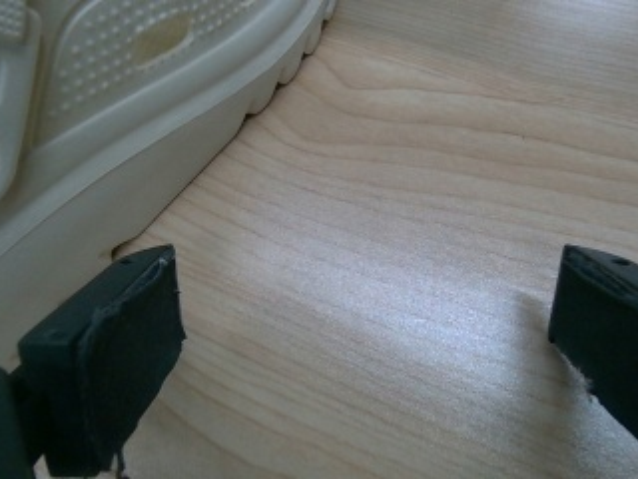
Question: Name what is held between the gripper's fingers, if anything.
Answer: nothing

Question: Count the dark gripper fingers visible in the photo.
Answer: There are two dark gripper fingers.

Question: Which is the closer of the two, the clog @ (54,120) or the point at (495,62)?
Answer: The clog @ (54,120).

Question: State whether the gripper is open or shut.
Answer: open

